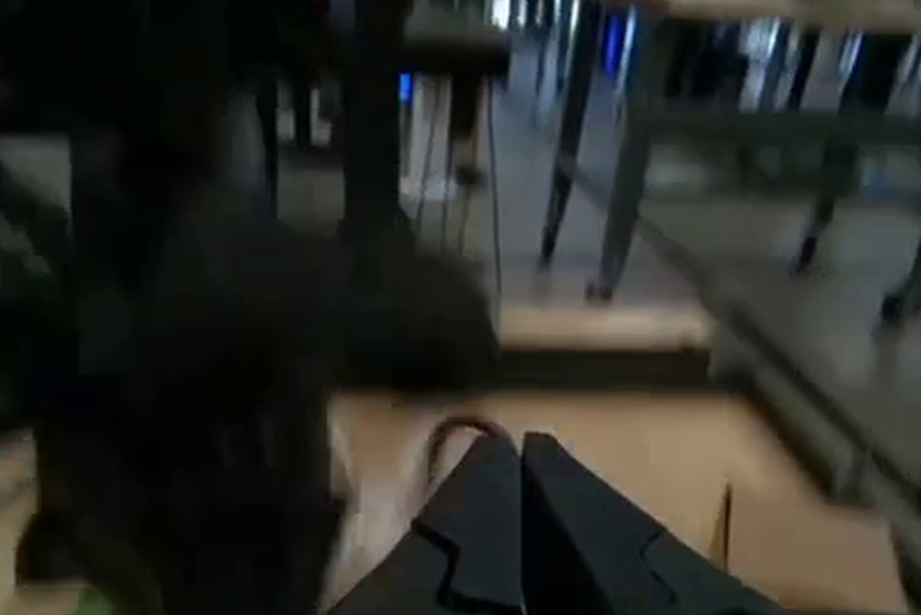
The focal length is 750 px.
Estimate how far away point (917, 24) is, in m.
2.209
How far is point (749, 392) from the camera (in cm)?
73.9
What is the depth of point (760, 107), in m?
2.269
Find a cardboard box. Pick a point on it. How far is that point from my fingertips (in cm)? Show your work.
Where the fingertips would meet: pixel (507, 470), depth ~ 10.9 cm
Cardboard box: pixel (804, 549), depth ~ 48.2 cm
Forward = object depth - fingertip depth = 48.2 - 10.9 = 37.3 cm
Right of the fingertips ~ 22.9 cm
Down from the fingertips ~ 11.6 cm
Straight-line distance = sqrt(forward**2 + right**2 + down**2) = sqrt(37.3**2 + 22.9**2 + 11.6**2) = 45.3 cm
